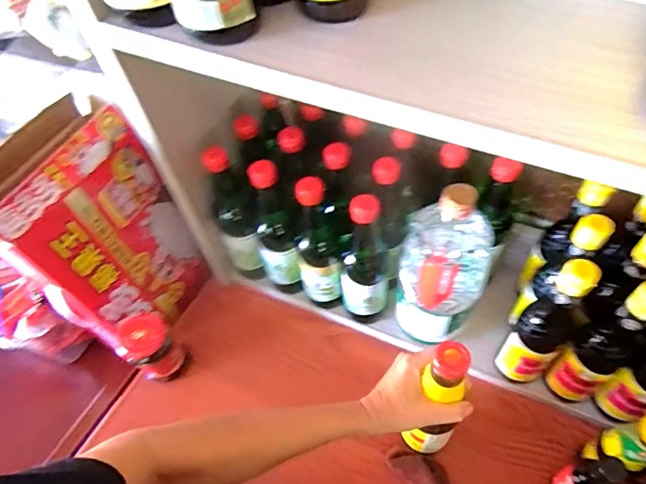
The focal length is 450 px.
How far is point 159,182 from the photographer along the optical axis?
689 millimetres

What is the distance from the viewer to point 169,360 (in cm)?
68.9

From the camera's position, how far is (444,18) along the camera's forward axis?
1.394 feet

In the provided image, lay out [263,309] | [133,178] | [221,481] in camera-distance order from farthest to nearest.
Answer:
[263,309] > [133,178] > [221,481]

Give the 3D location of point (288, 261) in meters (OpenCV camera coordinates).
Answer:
(-0.049, 0.031, 0.685)

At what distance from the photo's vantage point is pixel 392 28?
0.42 m

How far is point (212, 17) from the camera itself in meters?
0.40

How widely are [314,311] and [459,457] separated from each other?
0.31 meters

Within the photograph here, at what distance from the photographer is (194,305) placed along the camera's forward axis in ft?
2.62

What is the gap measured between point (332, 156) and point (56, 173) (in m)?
0.32

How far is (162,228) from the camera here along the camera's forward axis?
29.51 inches

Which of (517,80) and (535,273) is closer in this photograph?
(517,80)

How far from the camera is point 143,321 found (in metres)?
0.67

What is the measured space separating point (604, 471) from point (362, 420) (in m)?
0.28

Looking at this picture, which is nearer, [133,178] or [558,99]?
[558,99]

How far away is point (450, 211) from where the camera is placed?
1.622 feet

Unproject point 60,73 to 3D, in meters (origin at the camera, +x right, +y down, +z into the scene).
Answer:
(-0.395, -0.253, 0.758)

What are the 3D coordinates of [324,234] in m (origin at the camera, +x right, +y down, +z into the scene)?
(0.005, -0.008, 0.627)

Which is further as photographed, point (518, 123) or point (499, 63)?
point (499, 63)

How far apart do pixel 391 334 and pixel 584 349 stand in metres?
0.28

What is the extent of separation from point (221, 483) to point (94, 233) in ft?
1.18

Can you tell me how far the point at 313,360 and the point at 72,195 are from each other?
41.8 cm

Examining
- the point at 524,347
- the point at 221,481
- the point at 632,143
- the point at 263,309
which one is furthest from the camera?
the point at 263,309
